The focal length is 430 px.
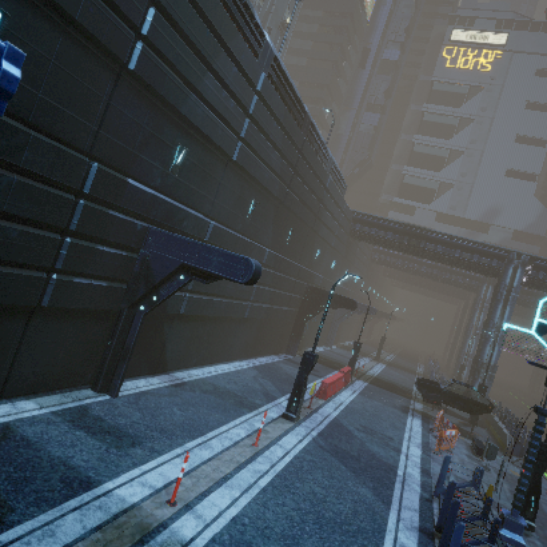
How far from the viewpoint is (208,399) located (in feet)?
49.0

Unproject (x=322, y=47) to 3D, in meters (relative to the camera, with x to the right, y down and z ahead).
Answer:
(7.63, -35.62, 64.92)

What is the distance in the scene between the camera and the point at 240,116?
15.2 m

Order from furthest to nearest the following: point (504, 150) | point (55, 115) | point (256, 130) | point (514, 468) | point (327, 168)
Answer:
point (504, 150)
point (327, 168)
point (514, 468)
point (256, 130)
point (55, 115)

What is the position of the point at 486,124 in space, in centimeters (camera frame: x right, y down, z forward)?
(3629, -2553, 7098)

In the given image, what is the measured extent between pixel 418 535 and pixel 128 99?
498 inches

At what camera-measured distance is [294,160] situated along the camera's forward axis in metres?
20.8

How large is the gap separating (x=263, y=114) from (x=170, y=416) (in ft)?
37.7

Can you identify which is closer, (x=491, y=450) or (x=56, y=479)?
(x=56, y=479)

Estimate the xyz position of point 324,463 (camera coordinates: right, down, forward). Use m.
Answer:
(1.50, 5.48, 12.73)

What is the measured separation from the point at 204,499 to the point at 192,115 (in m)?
10.1

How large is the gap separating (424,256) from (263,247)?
62.6ft

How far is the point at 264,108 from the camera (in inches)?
652

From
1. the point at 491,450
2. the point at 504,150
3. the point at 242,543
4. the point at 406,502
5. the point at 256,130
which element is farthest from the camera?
the point at 504,150

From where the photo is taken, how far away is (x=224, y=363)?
20.9 m

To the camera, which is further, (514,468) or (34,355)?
(514,468)

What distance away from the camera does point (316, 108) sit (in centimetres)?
6330

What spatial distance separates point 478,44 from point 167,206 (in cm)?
8134

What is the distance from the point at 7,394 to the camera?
10.2 m

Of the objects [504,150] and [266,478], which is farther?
[504,150]

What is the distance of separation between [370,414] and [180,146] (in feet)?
48.7

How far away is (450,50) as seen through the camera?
7434cm

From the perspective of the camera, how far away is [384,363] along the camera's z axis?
4318 cm
